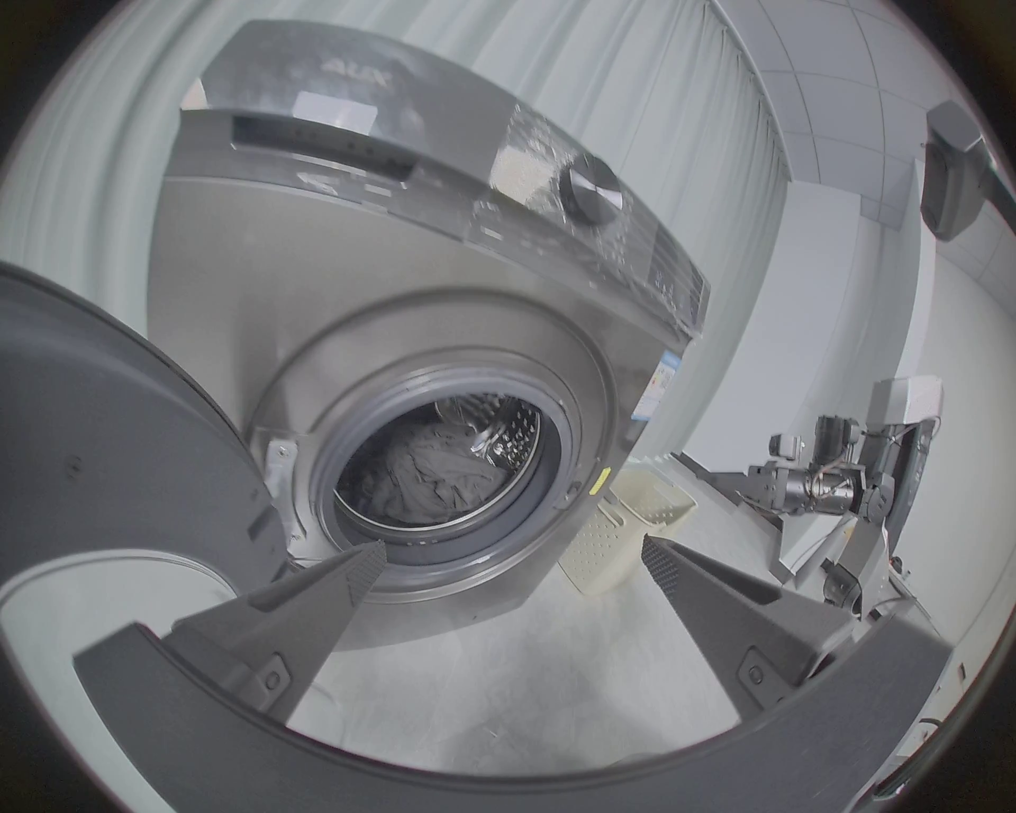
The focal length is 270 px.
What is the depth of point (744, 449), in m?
1.80
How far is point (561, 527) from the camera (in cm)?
45.4
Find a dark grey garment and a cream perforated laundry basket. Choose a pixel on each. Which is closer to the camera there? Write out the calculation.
Dark grey garment: pixel (428, 478), depth ≈ 44.3 cm
Cream perforated laundry basket: pixel (601, 557), depth ≈ 68.6 cm
Comparison: 44.3 < 68.6
Closer to the camera: dark grey garment
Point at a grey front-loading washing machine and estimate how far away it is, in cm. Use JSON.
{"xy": [439, 320], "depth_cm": 19.8}
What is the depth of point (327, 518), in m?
0.23
